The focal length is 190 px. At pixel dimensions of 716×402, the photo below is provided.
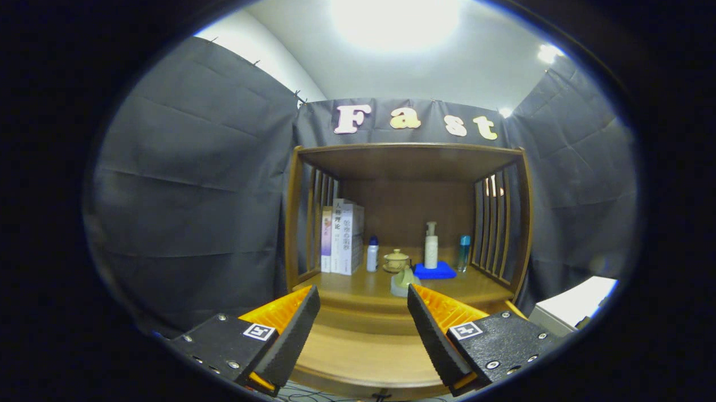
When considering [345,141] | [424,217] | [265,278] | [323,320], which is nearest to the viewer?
[323,320]

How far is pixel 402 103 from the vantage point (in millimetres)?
1353

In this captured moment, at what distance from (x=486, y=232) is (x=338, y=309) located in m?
0.510

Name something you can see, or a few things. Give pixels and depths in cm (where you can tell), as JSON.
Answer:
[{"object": "tall white pump bottle", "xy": [430, 247], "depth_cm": 56.7}, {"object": "blue cap", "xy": [374, 241], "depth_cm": 58.9}, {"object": "lid", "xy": [396, 261], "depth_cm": 55.0}, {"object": "big bright light", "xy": [394, 19]}, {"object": "drawer", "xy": [365, 352]}, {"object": "thin blue bottle", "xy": [463, 253], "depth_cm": 53.1}]

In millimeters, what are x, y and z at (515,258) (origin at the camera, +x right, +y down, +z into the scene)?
(355, 144, 286)

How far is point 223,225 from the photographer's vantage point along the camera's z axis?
757mm

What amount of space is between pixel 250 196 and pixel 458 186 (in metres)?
1.041

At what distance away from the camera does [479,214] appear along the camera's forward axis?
575 millimetres

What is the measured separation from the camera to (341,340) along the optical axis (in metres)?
0.312

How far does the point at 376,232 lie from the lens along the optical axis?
70.6 cm

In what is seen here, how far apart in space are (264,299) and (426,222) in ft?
3.328

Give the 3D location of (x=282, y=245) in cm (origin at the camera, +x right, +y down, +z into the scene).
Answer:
(-44.7, 30.0, 101.1)

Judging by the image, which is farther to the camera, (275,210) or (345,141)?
(345,141)

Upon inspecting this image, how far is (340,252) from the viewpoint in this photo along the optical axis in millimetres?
548

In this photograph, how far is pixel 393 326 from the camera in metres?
0.375

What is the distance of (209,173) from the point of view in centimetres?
68.6

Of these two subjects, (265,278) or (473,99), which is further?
(473,99)

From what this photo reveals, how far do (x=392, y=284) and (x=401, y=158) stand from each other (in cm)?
35.7
